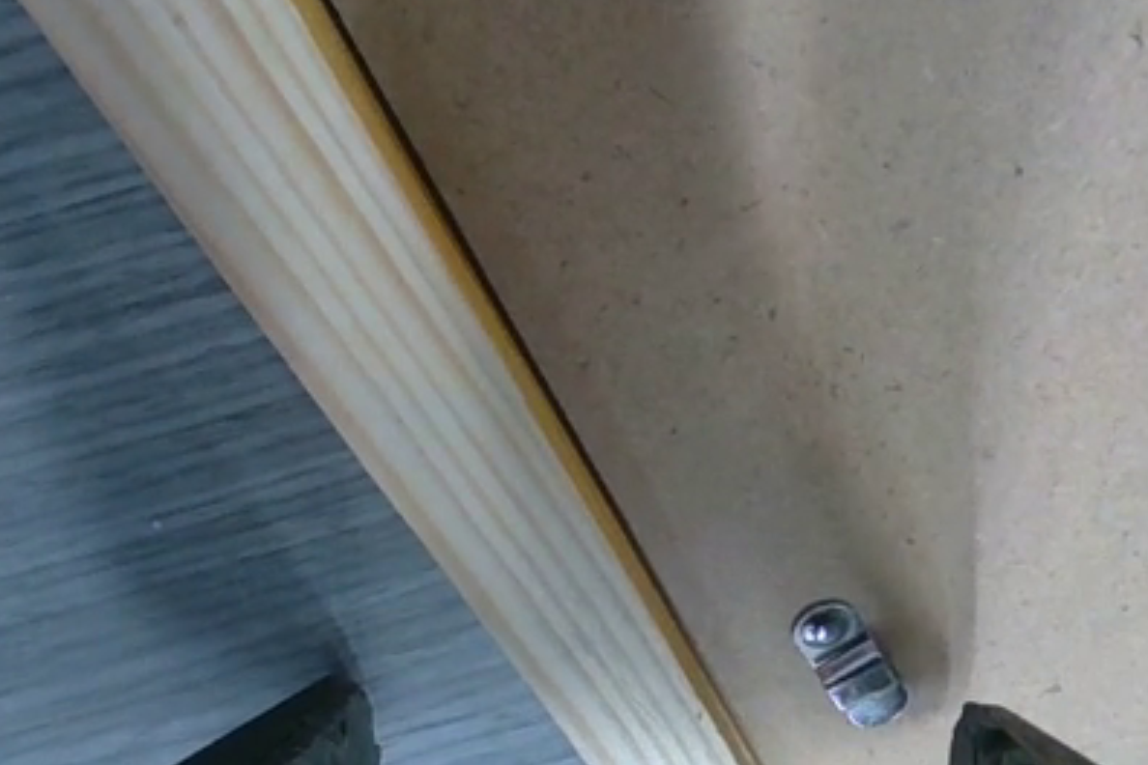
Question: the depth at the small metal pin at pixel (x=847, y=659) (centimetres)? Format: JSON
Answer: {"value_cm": 15.1}

